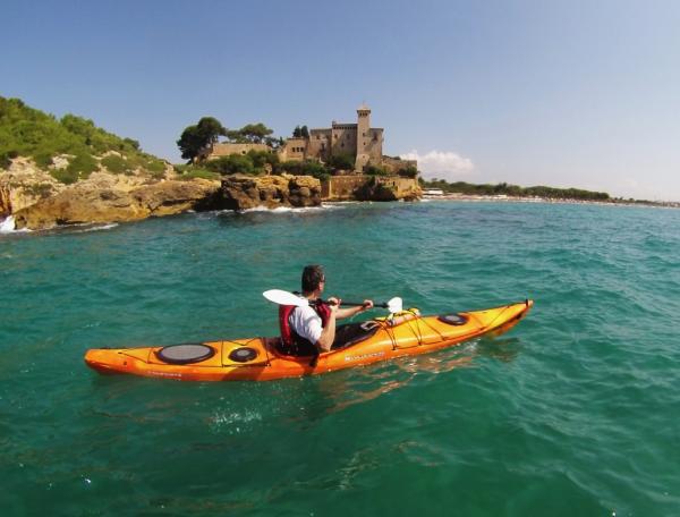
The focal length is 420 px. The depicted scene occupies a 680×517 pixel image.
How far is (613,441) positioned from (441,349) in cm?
242

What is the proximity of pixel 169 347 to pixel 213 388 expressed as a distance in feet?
3.07

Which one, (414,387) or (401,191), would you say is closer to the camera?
(414,387)

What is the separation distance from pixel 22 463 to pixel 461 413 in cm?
422

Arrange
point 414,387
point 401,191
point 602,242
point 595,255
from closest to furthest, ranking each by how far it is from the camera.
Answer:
point 414,387 → point 595,255 → point 602,242 → point 401,191

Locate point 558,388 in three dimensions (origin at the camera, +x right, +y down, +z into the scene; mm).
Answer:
(2659, 1581, 5117)

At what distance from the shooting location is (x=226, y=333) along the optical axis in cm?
698

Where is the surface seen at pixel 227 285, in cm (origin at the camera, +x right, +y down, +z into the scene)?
(-275, 65, 1024)

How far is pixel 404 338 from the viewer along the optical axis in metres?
5.94

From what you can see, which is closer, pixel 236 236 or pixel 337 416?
pixel 337 416

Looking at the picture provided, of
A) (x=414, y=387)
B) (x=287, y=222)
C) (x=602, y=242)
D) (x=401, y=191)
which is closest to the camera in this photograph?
(x=414, y=387)

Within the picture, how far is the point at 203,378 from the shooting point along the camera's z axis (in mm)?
5145

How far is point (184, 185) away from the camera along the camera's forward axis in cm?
3181

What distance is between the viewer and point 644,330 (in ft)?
22.8

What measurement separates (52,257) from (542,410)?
14750 mm

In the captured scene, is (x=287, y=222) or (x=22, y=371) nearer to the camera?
(x=22, y=371)

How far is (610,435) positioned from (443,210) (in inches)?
1348

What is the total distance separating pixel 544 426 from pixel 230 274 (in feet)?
28.8

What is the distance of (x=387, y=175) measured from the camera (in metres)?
53.3

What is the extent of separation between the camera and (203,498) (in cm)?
329

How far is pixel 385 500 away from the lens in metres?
3.31

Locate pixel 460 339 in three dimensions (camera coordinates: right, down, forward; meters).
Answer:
(1.80, 1.21, 6.28)

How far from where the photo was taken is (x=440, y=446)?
3992 millimetres
